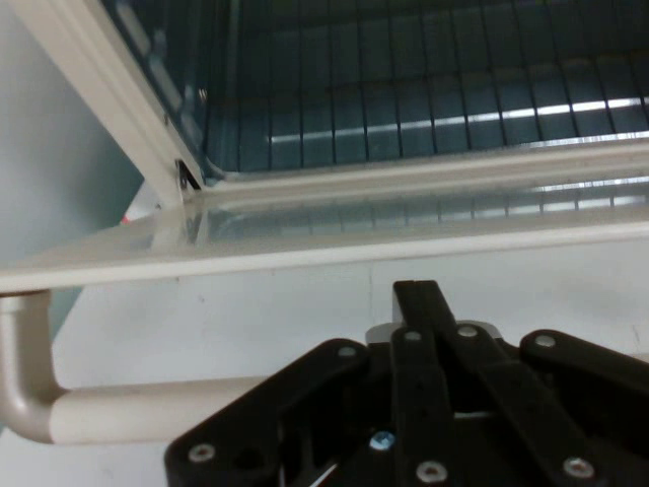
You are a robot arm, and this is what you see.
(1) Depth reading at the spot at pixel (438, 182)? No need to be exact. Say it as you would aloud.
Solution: sixteen inches
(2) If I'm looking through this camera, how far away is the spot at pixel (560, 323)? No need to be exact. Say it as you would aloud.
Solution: fifteen inches
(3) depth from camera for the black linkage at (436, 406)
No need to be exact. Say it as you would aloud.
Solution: four inches
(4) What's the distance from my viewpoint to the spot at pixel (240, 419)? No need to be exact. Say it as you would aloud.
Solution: five inches
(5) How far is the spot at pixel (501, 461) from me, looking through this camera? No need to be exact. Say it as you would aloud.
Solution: four inches
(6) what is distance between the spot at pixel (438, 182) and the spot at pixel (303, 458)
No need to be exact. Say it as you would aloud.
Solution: twelve inches
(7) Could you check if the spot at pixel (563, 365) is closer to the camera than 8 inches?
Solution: yes
